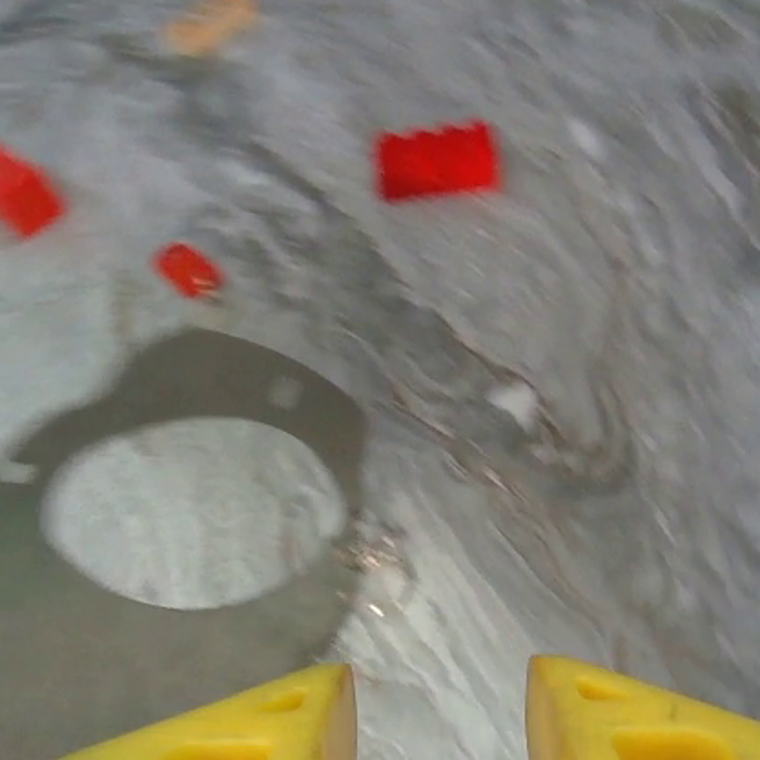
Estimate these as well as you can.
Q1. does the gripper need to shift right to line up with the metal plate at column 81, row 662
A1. No

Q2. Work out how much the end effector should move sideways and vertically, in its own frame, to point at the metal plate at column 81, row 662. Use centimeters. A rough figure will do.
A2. left 13, then down 12

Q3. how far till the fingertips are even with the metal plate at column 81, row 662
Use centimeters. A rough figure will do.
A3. 14

